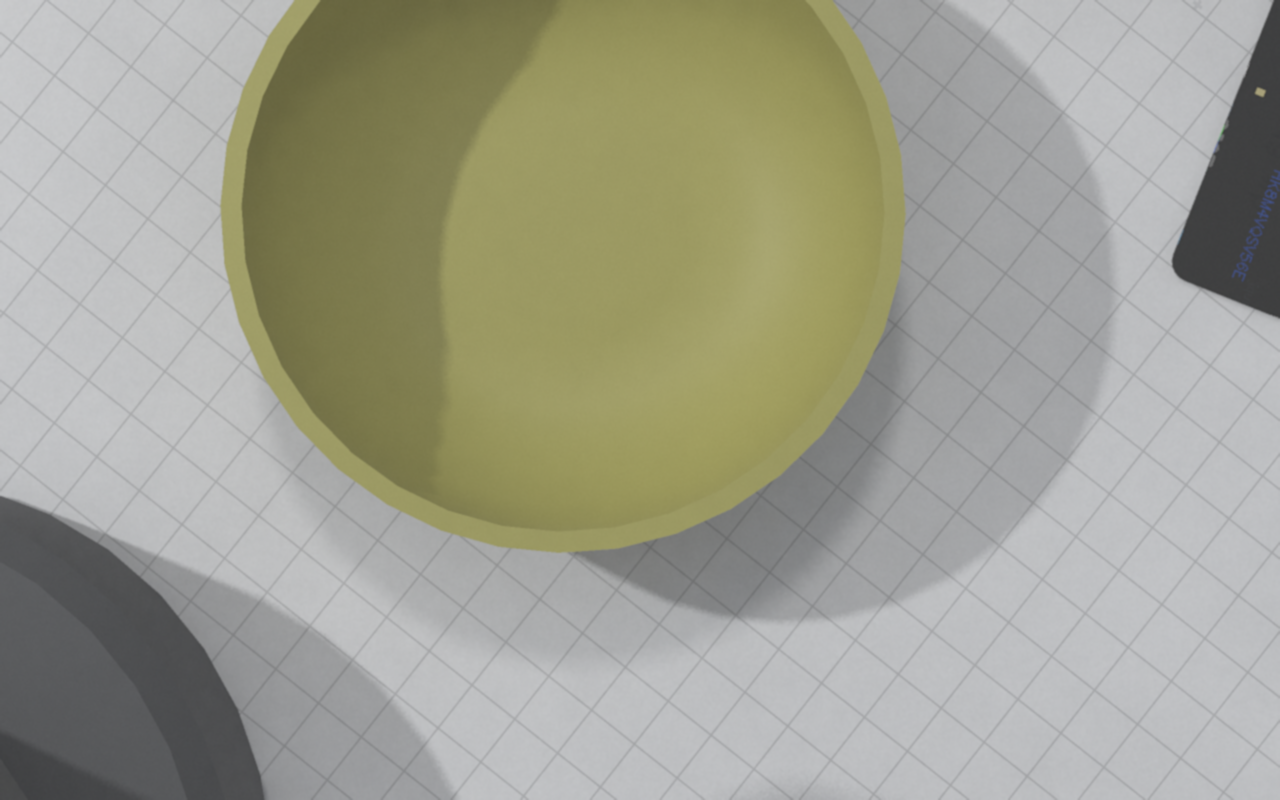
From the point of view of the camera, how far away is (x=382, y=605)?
33.4 cm

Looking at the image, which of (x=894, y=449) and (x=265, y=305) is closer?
(x=265, y=305)

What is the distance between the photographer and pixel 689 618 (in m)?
0.334

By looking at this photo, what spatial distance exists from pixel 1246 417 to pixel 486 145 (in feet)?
0.406

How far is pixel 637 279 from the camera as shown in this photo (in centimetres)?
33.2

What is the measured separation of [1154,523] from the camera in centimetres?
33.5

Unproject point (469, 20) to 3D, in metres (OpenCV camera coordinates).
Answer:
(-0.026, -0.057, 0.328)

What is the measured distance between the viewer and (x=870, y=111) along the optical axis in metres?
0.308

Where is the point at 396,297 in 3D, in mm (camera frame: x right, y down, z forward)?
(-37, -16, 330)

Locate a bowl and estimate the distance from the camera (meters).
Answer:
(562,251), 0.332 meters

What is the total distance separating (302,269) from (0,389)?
5.3 cm

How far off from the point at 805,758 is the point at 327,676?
74 mm

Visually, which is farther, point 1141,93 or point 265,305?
point 1141,93

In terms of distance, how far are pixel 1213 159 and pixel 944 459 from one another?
0.062 meters

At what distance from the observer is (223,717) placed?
12.56 inches

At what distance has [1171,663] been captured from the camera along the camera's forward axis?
334mm

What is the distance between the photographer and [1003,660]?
1.097 feet
